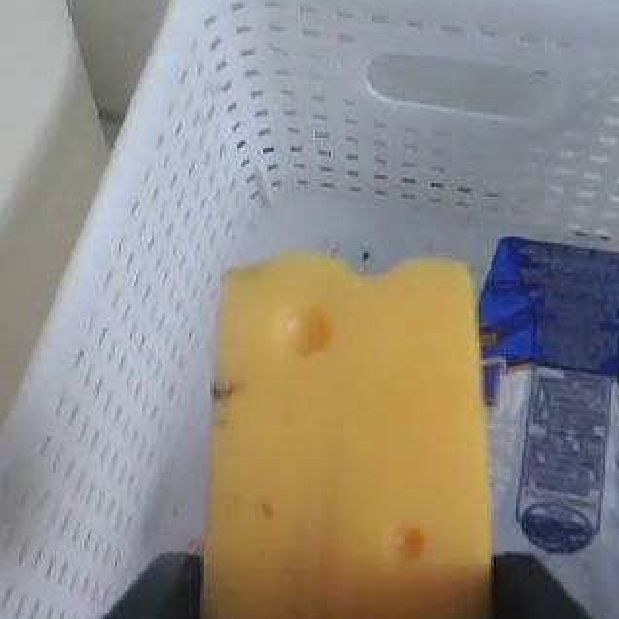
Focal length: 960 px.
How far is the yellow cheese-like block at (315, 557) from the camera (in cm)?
10.1
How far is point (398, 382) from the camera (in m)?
0.110
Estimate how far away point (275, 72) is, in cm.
26.8
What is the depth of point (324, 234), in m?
0.305
